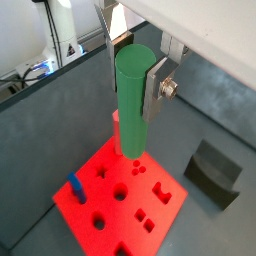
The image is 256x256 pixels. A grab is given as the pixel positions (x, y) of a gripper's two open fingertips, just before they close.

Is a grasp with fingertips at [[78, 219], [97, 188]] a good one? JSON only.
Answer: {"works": false, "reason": "misses"}

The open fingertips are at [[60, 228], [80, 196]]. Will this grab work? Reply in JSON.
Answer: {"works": false, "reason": "finger_hits_object"}

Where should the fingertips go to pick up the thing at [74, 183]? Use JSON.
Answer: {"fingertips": [[70, 198], [84, 182]]}

